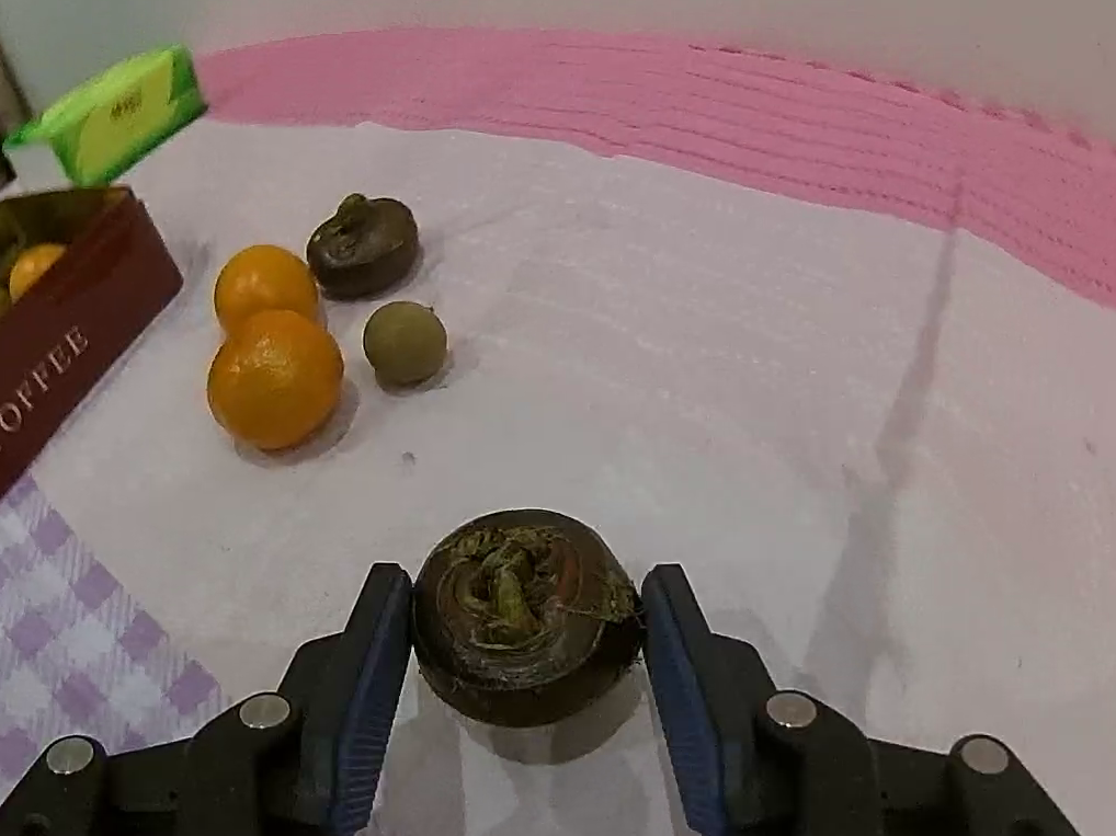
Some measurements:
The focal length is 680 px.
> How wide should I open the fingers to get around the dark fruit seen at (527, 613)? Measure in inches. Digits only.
1.5
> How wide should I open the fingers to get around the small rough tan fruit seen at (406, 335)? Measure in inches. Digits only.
1.0
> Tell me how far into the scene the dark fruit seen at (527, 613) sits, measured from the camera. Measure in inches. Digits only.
4.2
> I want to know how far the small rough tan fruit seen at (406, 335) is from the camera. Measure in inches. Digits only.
7.6
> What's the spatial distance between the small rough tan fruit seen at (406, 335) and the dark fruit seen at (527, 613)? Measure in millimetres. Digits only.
108
